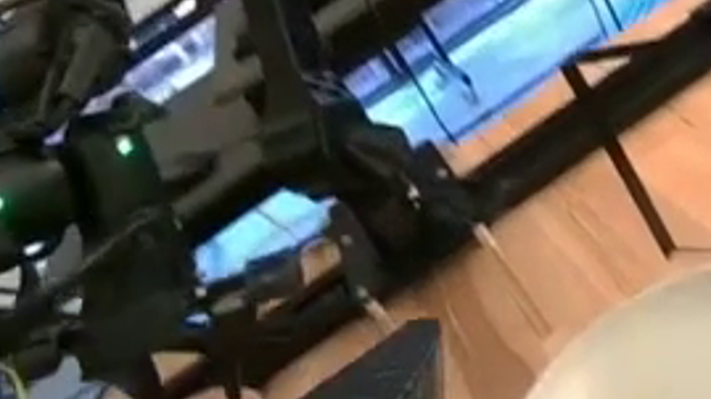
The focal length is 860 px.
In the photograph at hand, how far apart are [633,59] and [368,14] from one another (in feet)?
1.125

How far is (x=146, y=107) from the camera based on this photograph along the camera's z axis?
0.573m

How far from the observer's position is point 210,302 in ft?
1.826

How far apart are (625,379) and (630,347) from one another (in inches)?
0.58

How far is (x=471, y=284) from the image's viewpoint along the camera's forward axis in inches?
25.94

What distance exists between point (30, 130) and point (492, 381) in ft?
1.021

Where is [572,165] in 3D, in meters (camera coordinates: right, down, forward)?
(0.183, -0.029, 0.702)

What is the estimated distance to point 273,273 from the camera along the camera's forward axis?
562 mm

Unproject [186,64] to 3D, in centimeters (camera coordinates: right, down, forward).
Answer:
(-58.1, -48.1, 323.2)

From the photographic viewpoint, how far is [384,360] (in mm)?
90

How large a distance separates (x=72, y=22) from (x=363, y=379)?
491mm

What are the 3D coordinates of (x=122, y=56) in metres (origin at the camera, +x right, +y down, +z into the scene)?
(-0.136, -0.086, 0.553)

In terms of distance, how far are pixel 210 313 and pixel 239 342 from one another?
183 mm

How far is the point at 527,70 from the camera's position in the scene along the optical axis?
3.176 m

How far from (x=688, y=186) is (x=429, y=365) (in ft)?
1.784

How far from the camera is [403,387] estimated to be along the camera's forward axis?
0.083 m

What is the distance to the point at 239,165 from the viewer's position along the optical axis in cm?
103.6

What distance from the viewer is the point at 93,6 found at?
54.4 cm
